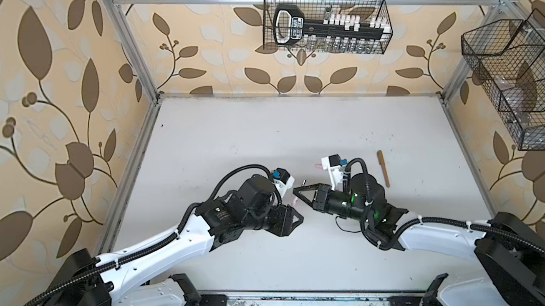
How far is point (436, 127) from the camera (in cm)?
111.9
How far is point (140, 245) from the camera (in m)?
0.480
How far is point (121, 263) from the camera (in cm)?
44.3
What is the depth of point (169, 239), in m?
0.497
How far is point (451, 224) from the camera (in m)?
0.531
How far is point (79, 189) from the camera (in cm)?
84.6
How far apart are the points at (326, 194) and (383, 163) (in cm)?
38.7
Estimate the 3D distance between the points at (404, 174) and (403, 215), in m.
0.381
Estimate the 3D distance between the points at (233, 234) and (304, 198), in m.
0.238
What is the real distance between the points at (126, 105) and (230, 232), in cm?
72.1
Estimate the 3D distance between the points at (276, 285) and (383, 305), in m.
0.272
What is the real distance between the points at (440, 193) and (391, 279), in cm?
32.0
